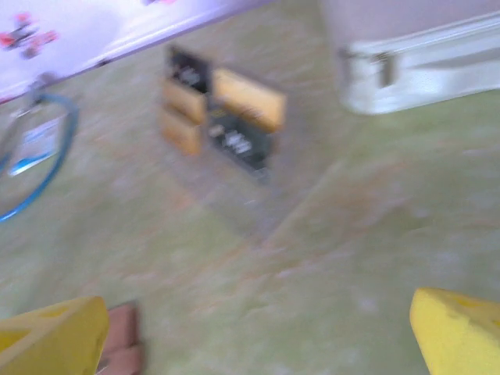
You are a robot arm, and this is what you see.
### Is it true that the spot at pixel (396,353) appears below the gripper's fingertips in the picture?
yes

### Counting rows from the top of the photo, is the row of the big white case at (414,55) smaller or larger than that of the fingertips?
smaller

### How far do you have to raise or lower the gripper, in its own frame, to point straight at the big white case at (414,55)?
up: 6.7 cm

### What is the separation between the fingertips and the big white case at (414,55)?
26.3 cm

